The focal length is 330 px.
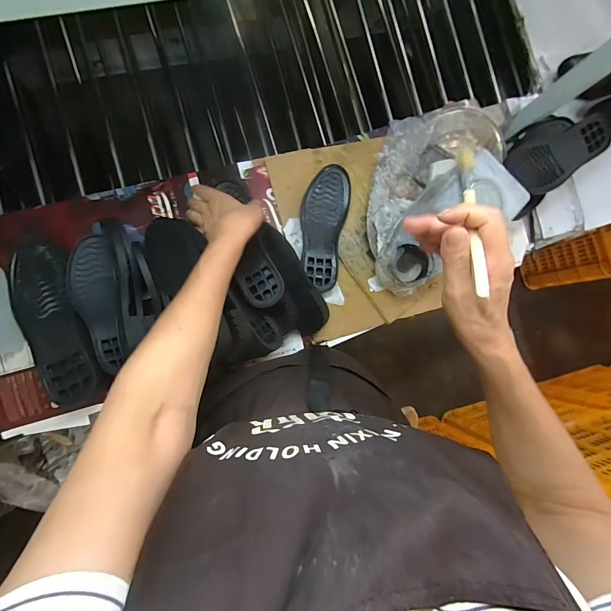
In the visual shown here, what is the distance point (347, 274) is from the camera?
0.562m

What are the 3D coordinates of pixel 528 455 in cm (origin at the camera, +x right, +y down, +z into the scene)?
(21.5, 14.6, 31.9)

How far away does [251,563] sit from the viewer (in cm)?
15.4

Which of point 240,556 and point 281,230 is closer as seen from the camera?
point 240,556

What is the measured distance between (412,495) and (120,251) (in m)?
0.442

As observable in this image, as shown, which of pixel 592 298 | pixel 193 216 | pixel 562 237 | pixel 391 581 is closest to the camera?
pixel 391 581

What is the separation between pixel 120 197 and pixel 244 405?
39.8cm

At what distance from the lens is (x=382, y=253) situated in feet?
1.739

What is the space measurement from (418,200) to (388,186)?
0.186 ft

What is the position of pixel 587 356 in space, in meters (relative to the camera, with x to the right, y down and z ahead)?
(1.204, 0.218, 1.422)

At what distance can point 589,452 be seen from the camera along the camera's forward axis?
902 mm

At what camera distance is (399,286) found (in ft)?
1.696

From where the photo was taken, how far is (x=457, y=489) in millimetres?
188

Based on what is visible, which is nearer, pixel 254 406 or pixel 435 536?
pixel 435 536

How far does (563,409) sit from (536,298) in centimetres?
48.9

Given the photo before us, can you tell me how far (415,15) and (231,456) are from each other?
2.951 ft

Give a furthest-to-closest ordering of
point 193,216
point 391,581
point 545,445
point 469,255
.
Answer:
1. point 193,216
2. point 545,445
3. point 469,255
4. point 391,581

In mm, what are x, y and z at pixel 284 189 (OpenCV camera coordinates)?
(-35, -194, 556)

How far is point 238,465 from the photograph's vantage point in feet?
0.695

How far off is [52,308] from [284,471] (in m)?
0.463

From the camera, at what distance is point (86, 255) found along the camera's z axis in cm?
48.3

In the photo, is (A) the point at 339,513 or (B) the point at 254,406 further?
(B) the point at 254,406

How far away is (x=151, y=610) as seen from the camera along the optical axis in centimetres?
13.4
